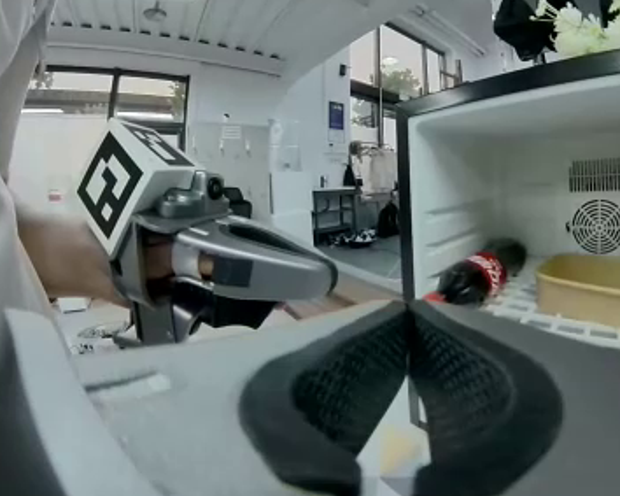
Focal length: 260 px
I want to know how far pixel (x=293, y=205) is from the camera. ~3.75m
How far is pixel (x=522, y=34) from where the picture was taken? ~0.44m
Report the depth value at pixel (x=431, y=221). ~0.30m
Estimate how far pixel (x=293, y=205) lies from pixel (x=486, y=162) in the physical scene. ~3.49m
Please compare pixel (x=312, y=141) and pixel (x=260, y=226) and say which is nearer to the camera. Pixel (x=260, y=226)
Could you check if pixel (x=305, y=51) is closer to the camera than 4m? Yep
